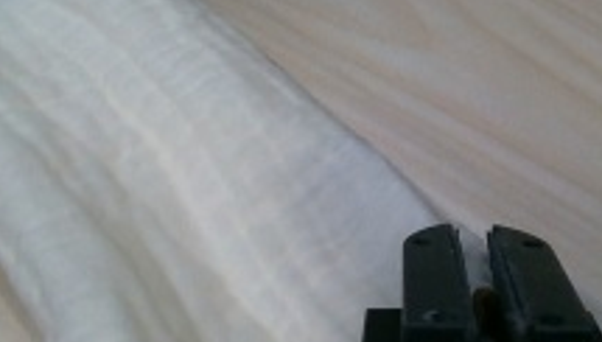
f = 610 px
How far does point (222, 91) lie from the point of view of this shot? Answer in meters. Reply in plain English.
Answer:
From the viewpoint of this photo, point (222, 91) is 0.147 metres away.
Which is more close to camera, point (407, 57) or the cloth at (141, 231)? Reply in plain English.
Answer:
In the comparison between point (407, 57) and the cloth at (141, 231), the closer to the camera is the cloth at (141, 231).
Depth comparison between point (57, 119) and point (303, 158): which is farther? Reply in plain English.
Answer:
Of the two, point (57, 119) and point (303, 158), the farther is point (57, 119).
